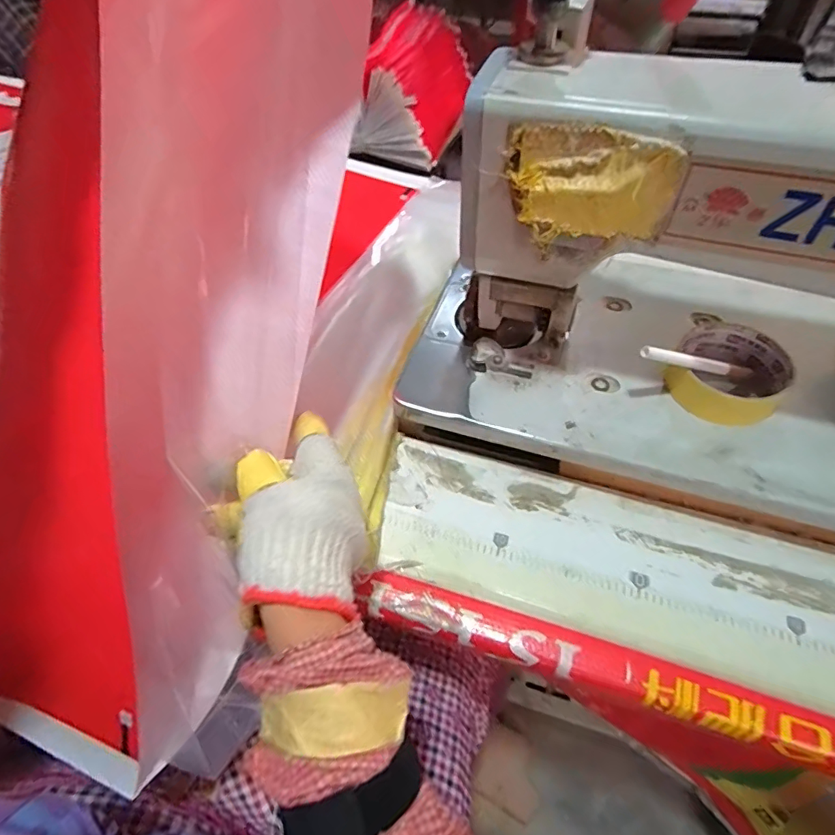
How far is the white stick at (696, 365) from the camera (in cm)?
36.6
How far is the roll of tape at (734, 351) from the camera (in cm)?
38.0
